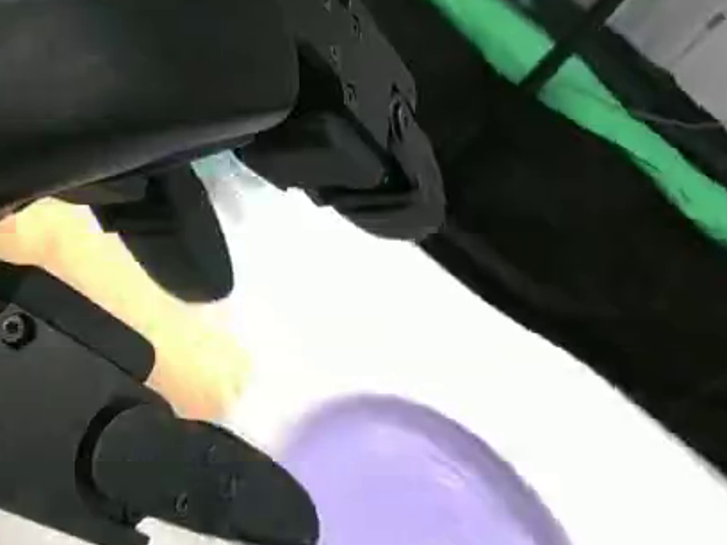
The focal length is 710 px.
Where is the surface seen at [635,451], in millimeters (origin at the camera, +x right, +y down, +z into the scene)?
(206, 137, 544)

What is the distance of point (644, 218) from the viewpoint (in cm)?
79.2

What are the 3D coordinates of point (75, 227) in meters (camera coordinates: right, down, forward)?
(-0.112, -0.018, 0.267)

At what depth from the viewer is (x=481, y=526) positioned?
0.38 metres

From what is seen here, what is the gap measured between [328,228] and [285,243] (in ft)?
0.18

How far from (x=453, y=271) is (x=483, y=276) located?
0.04m

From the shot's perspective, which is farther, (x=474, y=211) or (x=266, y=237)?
(x=474, y=211)

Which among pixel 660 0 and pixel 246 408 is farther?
pixel 660 0

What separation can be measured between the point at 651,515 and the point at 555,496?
9.6cm

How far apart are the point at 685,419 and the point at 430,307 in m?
0.47

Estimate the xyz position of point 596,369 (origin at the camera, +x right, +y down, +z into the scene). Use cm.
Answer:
(27.3, 11.6, 84.9)

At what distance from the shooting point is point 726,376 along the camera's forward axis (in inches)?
31.58

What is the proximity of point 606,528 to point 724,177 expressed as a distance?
63.4 cm

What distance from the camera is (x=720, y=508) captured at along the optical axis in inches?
22.03

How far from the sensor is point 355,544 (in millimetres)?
318

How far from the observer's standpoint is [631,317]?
0.82 meters

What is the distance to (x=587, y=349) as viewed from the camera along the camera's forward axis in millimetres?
847

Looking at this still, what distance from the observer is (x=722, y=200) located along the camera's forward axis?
2.734 feet

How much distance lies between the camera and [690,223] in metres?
0.78

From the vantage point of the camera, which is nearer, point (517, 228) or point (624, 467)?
point (624, 467)

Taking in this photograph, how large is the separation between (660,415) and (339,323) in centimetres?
55.7

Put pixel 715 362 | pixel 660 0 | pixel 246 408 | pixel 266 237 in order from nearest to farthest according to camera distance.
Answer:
pixel 246 408 < pixel 266 237 < pixel 715 362 < pixel 660 0

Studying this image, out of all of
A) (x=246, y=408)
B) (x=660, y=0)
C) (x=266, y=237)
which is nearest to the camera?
(x=246, y=408)
